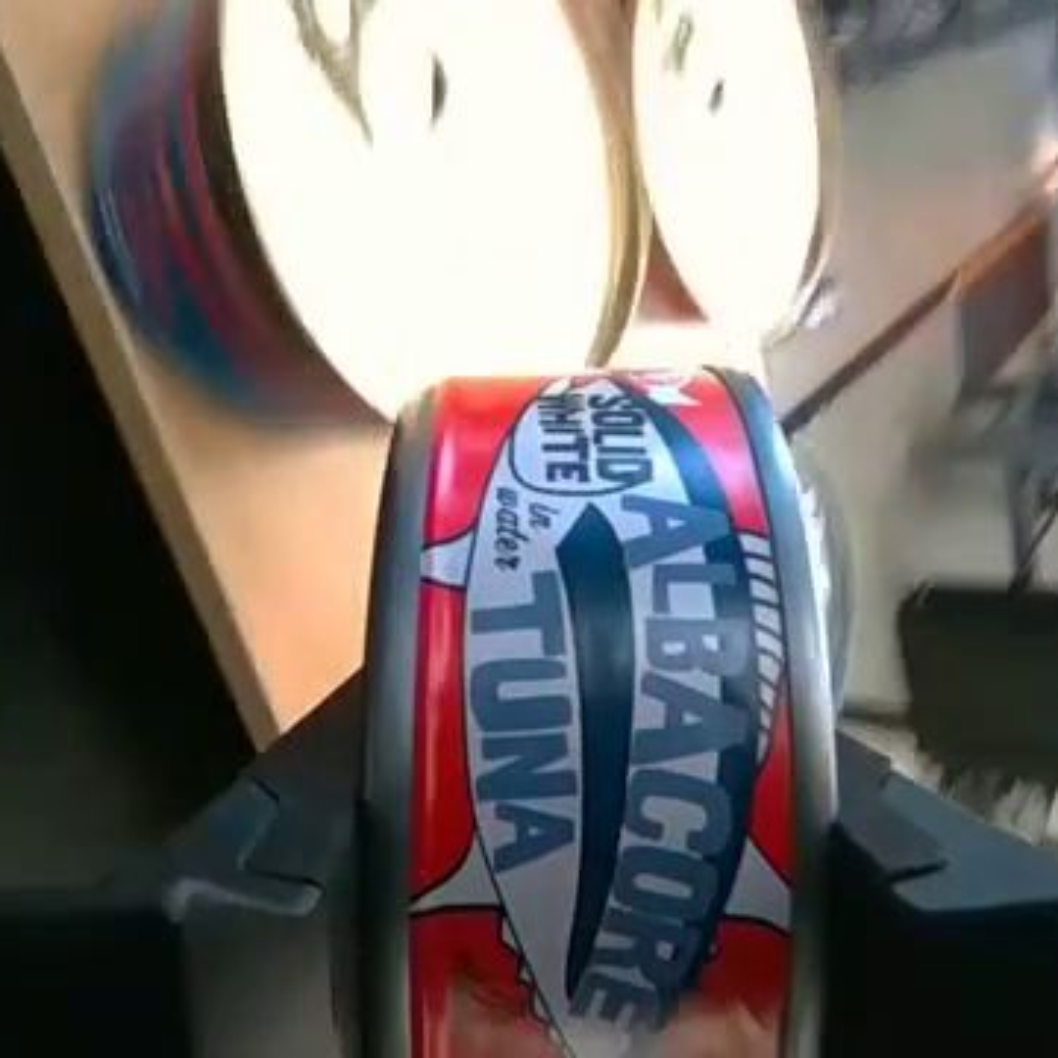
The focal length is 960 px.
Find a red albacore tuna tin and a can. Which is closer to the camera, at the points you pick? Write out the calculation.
Red albacore tuna tin: at (603, 730), depth ≈ 7.0 cm
Can: at (733, 74), depth ≈ 19.1 cm
Comparison: 7.0 < 19.1
Closer: red albacore tuna tin
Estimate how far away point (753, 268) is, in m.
0.199
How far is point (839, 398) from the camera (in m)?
2.516
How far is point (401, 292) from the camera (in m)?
0.127
